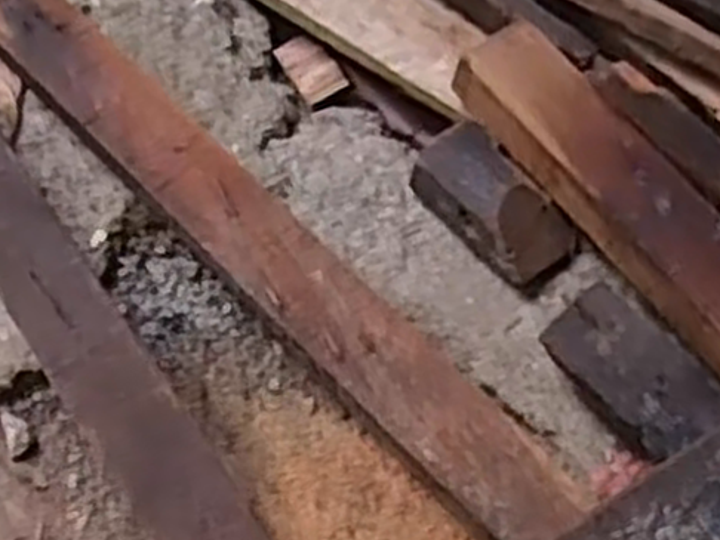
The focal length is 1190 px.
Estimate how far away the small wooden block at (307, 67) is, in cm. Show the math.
Edge pixels: (289, 39), (332, 99)
Real size: about 5.6 cm
Apparent size = sqrt((332 - 289)^2 + (99 - 39)^2) = 74 px
Depth = focal length * real size / apparent size = 1190 * 5.6 / 74 = 90.1 cm
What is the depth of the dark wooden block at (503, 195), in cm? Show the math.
Edge pixels: (430, 142), (554, 272)
Real size: about 12.5 cm
Apparent size = sqrt((554 - 430)^2 + (272 - 142)^2) = 180 px
Depth = focal length * real size / apparent size = 1190 * 12.5 / 180 = 82.6 cm
